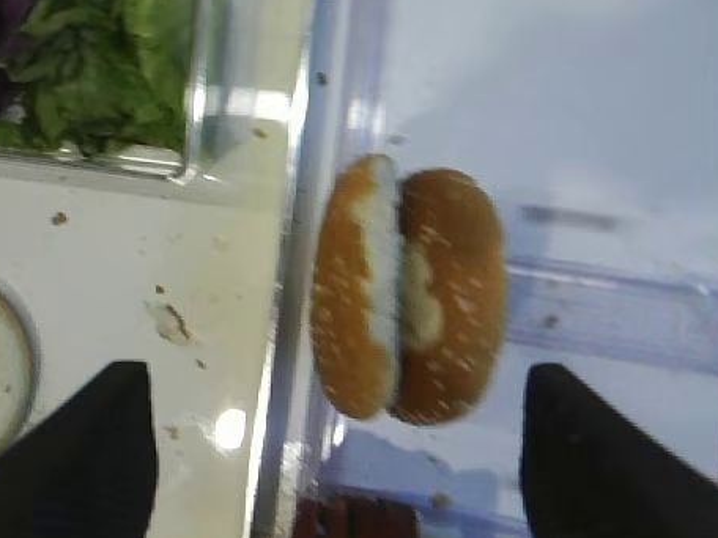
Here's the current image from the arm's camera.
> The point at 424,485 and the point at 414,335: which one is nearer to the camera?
the point at 414,335
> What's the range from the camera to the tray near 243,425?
roughly 34.2 centimetres
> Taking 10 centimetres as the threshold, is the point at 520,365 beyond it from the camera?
yes
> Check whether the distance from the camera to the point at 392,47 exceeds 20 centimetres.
yes
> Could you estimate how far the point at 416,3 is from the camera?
roughly 32.9 centimetres
